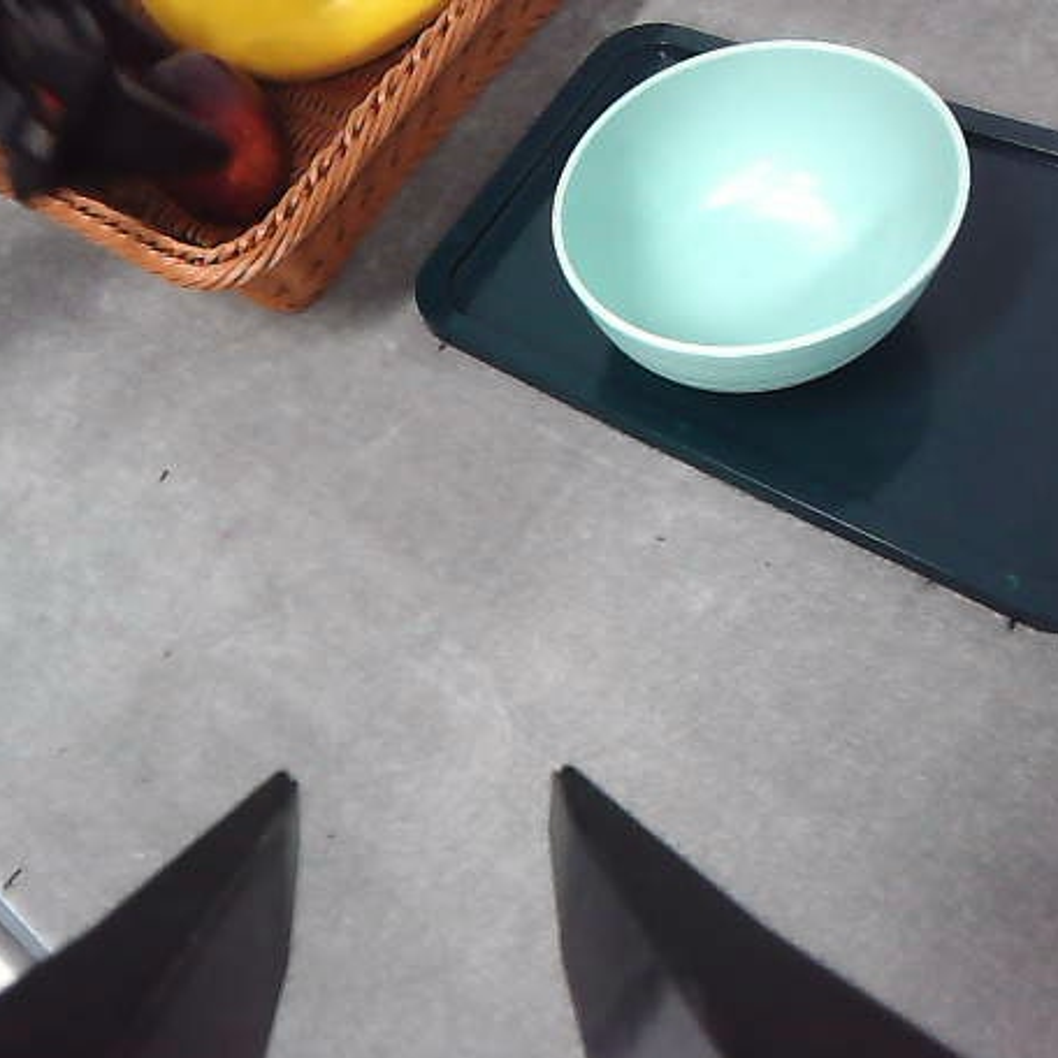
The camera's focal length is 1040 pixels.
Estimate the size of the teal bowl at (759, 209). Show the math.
Actual span ≈ 12.2 cm
Opposite edges: (622, 347), (901, 68)
Span in pixels = sqrt((901 - 622)^2 + (347 - 68)^2) = 395 px
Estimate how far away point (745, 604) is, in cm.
32.7
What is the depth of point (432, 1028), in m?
0.30
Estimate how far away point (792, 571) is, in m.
0.33
